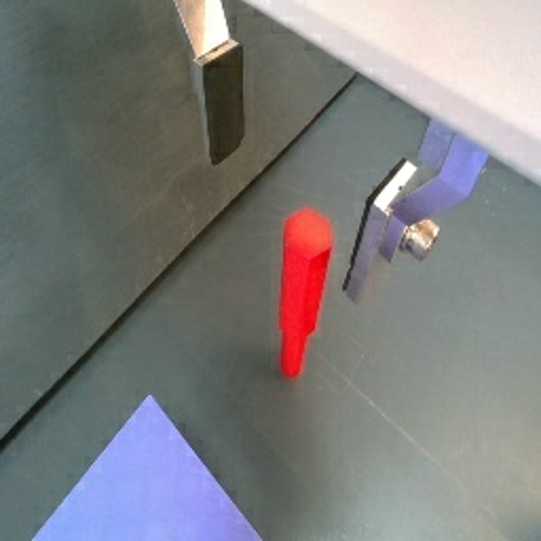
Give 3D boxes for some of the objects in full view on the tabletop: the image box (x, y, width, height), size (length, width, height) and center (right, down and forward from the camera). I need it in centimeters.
red plastic peg: [279, 207, 53, 171], [2.0, 2.0, 10.2], [1.5, 1.9, 18.3] cm

